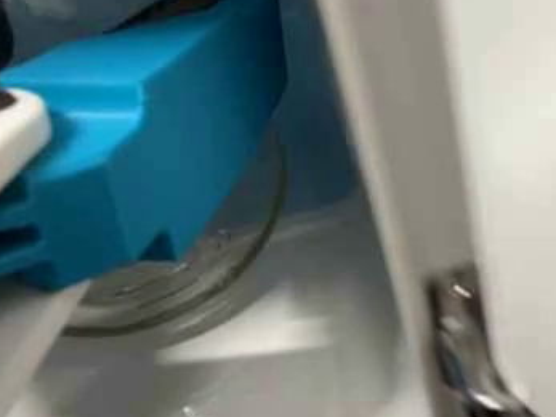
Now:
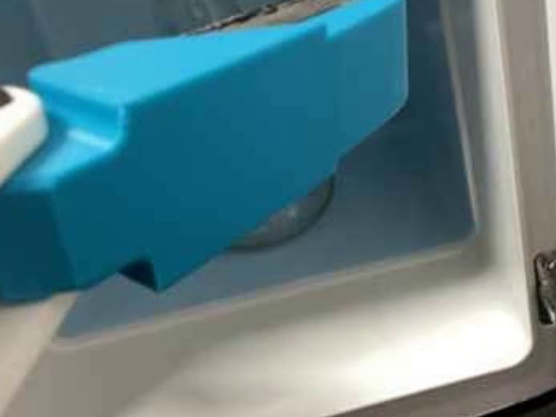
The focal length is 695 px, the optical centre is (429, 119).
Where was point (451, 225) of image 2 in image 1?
[324, 177]
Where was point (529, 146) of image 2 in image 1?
[386, 48]
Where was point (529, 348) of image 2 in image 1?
out of view
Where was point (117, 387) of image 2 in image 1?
out of view
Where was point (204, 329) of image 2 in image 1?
out of view
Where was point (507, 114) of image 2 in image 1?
out of view
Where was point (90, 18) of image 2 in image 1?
out of view
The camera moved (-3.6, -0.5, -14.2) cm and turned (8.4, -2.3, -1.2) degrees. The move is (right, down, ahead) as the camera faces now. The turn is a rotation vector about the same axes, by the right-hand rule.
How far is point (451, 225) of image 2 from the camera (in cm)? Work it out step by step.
Same point in image 1: (324, 177)
Lens distortion: small
Corrected for the turn = (324, 177) rotated by (-8.4, 2.3, 1.2) degrees = (348, 279)
Parallax in x = 348 - 451 = -103 px
Pixels from centre = 348 - 429 = -81 px
Depth = (focal length · move right - pixels from centre · move ahead) / parallax = (695 · (-3.6) - (-81) · (-14.2)) / (-103) = (-2502 - 1150.2) / (-103) = -3652.2 / (-103) = 35.5 cm
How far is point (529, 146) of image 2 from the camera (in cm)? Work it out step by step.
Same point in image 1: (386, 48)
Lens distortion: small
Corrected for the turn = (386, 48) rotated by (-8.4, 2.3, 1.2) degrees = (415, 150)
Parallax in x = 415 - 529 = -114 px
Pixels from centre = 415 - 429 = -14 px
Depth = (focal length · move right - pixels from centre · move ahead) / parallax = (695 · (-3.6) - (-14) · (-14.2)) / (-114) = (-2502 - 198.8) / (-114) = -2700.8 / (-114) = 23.7 cm
